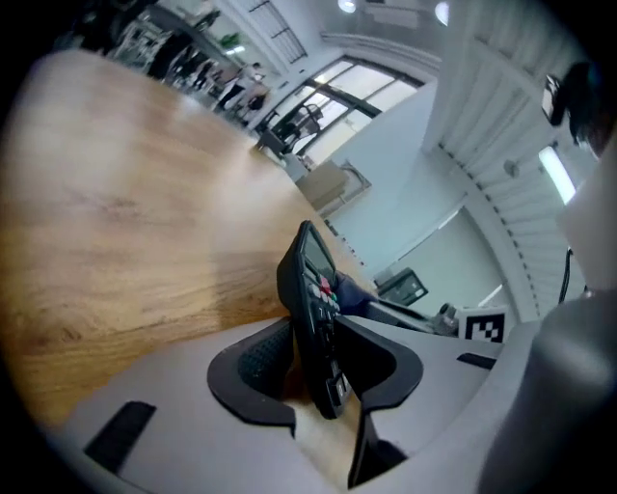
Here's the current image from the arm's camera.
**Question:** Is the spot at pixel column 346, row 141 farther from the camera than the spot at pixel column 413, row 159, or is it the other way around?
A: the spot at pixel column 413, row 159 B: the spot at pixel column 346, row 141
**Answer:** B

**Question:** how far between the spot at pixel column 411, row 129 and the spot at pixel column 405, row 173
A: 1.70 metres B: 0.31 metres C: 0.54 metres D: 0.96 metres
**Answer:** D

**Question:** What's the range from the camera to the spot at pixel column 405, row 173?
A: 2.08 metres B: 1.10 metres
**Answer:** A

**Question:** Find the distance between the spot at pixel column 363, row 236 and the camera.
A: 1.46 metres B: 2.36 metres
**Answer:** B

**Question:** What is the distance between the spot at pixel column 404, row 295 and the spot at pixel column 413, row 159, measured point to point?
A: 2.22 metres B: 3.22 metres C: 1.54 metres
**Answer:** A

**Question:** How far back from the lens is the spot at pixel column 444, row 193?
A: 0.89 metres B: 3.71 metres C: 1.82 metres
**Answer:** C

